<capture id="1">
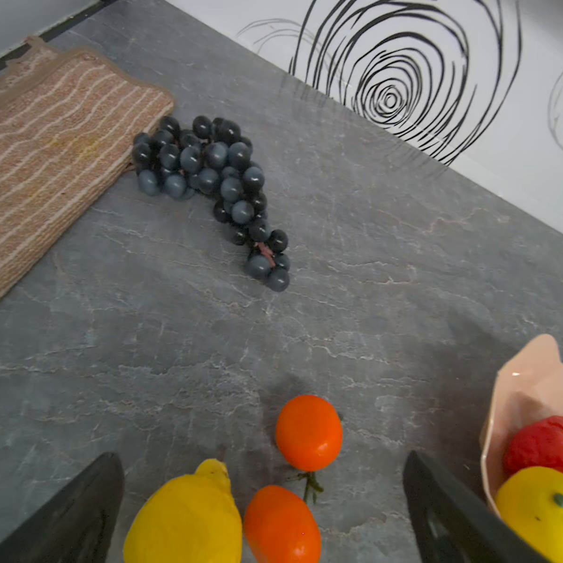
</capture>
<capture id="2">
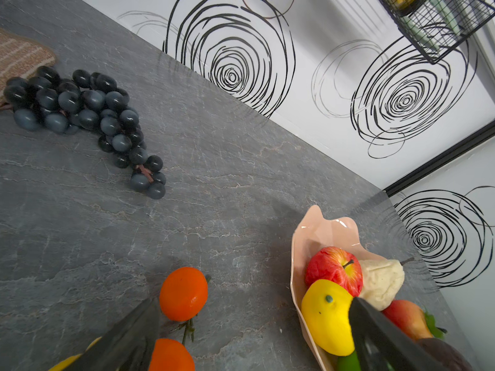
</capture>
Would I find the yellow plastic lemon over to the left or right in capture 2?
Right.

